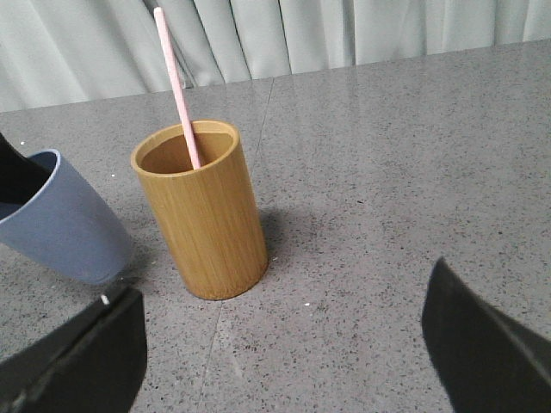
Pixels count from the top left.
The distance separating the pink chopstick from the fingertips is 27.9 cm.
